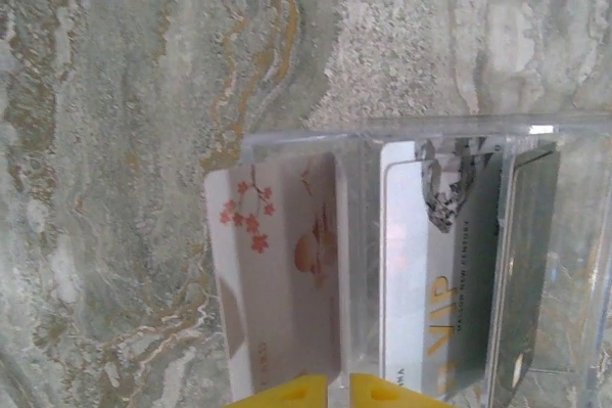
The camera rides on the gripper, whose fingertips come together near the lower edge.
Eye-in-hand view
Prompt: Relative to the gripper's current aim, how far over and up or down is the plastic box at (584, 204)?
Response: right by 9.2 cm, up by 2.2 cm

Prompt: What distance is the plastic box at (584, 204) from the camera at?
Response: 14.8 cm

